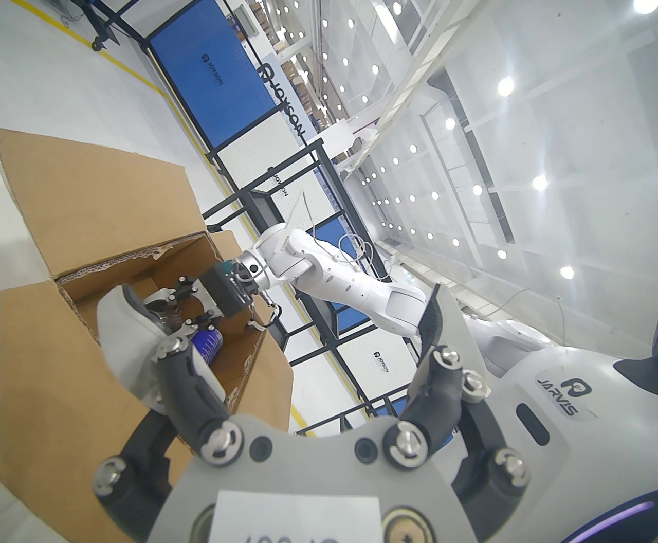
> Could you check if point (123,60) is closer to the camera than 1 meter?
No.
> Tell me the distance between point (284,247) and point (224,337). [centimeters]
24.3 centimeters.
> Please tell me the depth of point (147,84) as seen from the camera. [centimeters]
231.3 centimeters.
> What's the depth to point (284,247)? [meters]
0.428 meters.
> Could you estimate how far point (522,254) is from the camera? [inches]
191.8 inches.
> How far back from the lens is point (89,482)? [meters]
0.121 meters.
